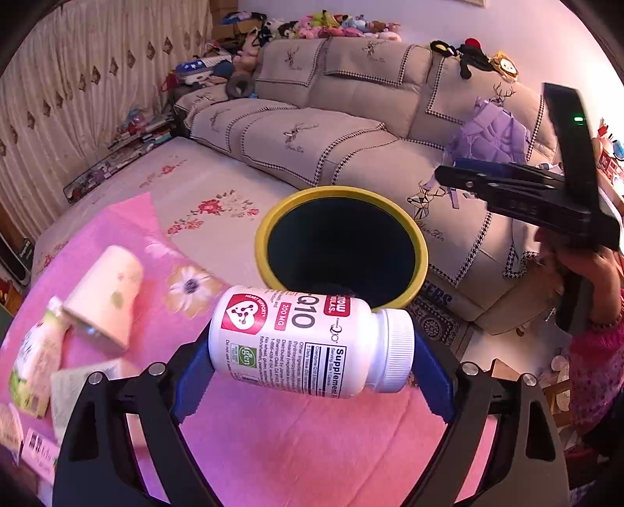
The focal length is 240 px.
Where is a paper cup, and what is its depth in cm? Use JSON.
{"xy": [105, 296], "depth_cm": 14.7}
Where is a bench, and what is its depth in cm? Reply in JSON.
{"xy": [273, 449], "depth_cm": 13.7}
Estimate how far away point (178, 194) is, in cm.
119.5
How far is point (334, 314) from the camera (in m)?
0.09
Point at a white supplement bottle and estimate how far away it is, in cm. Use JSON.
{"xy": [308, 343], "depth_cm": 8.7}
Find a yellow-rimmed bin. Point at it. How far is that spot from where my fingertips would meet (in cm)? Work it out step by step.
Where the fingertips would meet: at (309, 319), depth ≈ 13.1 cm
Yellow-rimmed bin: at (419, 249), depth ≈ 31.4 cm
Forward = object depth − fingertip depth = 31.4 − 13.1 = 18.3 cm
Right of the fingertips ≈ 15.4 cm
Down from the fingertips ≈ -4.5 cm
Straight-line distance = √(forward² + right² + down²) = √(18.3² + 15.4² + (-4.5)²) = 24.3 cm
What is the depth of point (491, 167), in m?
0.19
